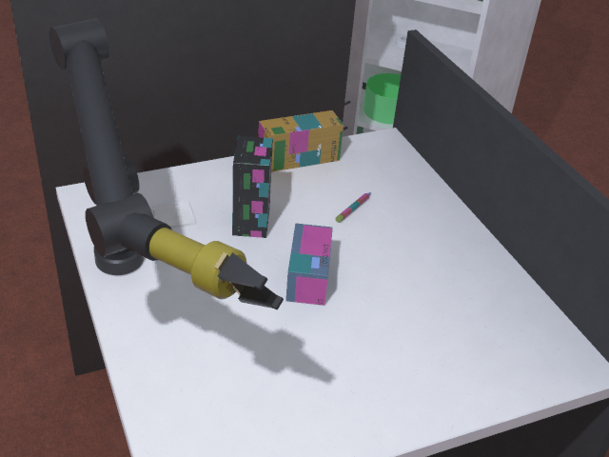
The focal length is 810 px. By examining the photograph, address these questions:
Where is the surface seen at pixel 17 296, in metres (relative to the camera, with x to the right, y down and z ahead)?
(-0.920, 0.218, 2.558)

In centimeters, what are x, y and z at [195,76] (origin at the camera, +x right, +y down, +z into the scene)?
(-25.5, -35.5, 187.8)

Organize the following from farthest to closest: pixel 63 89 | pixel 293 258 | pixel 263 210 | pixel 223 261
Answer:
pixel 63 89 → pixel 263 210 → pixel 293 258 → pixel 223 261

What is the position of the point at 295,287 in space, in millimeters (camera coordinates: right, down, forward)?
(-15, 98, 1351)

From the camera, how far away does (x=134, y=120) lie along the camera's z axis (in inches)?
74.22

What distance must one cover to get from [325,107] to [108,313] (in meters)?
0.962

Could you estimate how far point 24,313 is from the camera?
2.502 m

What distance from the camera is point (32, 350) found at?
2.387m

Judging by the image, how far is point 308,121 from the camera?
5.448ft

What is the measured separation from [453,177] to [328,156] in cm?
26.1

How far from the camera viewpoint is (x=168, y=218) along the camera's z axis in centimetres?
152.0

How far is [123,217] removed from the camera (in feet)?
3.324

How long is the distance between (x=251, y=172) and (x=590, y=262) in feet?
1.905

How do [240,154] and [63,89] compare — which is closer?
[240,154]

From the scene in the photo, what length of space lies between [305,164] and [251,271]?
2.650 feet

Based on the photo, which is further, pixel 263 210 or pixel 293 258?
pixel 263 210

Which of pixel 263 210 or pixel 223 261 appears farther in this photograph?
pixel 263 210

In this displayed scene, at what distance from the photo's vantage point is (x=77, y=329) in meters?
2.217

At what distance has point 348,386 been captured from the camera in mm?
1239

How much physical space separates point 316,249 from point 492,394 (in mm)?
370

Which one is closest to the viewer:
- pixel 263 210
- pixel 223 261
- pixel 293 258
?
pixel 223 261

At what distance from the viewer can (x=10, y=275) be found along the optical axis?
2631mm

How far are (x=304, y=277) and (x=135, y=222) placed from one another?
0.403 metres
